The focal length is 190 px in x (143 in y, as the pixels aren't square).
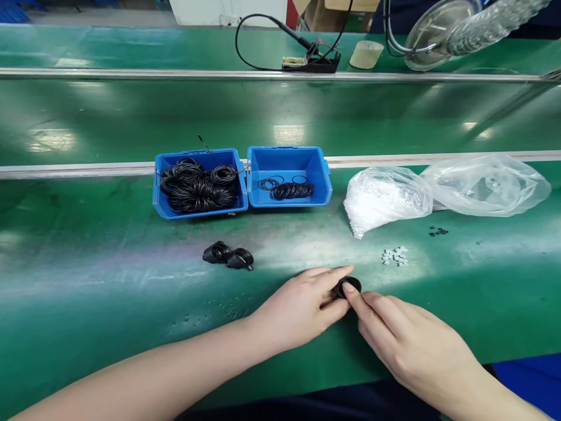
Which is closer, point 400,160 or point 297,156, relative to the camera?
point 297,156

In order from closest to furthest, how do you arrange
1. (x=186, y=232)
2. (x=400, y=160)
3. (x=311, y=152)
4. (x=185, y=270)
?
1. (x=185, y=270)
2. (x=186, y=232)
3. (x=311, y=152)
4. (x=400, y=160)

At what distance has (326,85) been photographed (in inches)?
23.29

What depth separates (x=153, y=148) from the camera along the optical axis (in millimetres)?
1339

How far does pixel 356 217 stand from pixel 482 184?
0.863ft

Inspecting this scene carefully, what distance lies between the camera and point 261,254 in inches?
10.76

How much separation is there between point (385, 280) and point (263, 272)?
6.92 inches

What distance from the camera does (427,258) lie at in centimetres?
28.9

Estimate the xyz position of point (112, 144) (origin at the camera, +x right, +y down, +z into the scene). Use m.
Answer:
(-1.258, -0.659, 1.369)

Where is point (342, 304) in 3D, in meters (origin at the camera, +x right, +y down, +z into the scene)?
(0.072, 0.144, 0.216)

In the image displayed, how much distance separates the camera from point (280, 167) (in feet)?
1.12

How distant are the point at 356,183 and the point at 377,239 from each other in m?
0.12

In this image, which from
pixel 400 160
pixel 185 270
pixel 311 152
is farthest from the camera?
pixel 400 160

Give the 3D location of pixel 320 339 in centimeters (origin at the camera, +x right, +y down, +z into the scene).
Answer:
(4.8, 20.4, 22.2)

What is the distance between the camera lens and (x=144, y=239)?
0.903 feet

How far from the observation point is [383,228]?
12.31 inches

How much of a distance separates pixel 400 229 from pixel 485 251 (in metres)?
0.14

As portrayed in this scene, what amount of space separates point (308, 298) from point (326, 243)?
122mm

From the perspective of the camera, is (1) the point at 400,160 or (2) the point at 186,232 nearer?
(2) the point at 186,232

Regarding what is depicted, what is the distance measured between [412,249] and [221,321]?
306 mm

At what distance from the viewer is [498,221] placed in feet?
1.13

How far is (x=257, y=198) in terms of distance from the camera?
0.32 meters

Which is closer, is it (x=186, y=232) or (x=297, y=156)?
(x=186, y=232)
